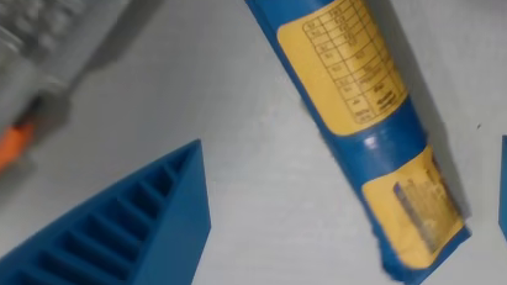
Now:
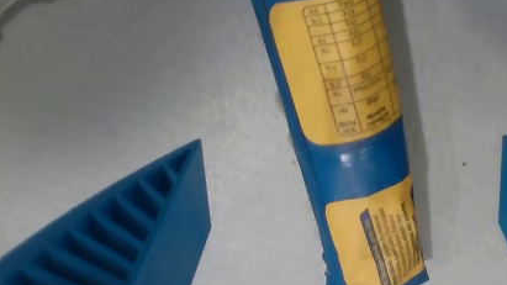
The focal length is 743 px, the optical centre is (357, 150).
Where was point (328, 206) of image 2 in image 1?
[364, 186]
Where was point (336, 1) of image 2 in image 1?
[327, 13]
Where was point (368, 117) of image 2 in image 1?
[378, 103]
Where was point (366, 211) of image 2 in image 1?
[397, 184]
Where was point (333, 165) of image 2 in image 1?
[360, 150]
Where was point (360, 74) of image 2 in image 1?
[363, 68]
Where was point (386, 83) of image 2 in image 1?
[387, 71]
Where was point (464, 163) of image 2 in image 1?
[478, 126]
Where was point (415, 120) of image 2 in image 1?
[425, 96]
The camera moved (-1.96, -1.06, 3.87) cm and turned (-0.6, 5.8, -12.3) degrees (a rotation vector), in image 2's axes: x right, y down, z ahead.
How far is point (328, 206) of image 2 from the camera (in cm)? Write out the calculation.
Match in image 1: (364, 186)
Lens distortion: small
Corrected for the turn = (364, 186) rotated by (0.6, -5.8, 12.3) degrees = (282, 171)
Shift in x = 282 - 328 = -46 px
Pixels from centre = 282 - 357 = -75 px
Depth = (focal length × move right - pixels from centre × move ahead) / shift = (743 × (-1.96) - (-75) × 3.87) / (-46) = (-1456.28 - (-290.25)) / (-46) = -1166.03 / (-46) = 25.3 cm
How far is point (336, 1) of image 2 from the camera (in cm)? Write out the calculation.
Match in image 1: (327, 13)
Lens distortion: small
Corrected for the turn = (327, 13) rotated by (0.6, -5.8, 12.3) degrees = (283, -7)
Shift in x = 283 - 336 = -53 px
Pixels from centre = 283 - 357 = -74 px
Depth = (focal length × move right - pixels from centre × move ahead) / shift = (743 × (-1.96) - (-74) × 3.87) / (-53) = (-1456.28 - (-286.38)) / (-53) = -1169.9 / (-53) = 22.1 cm
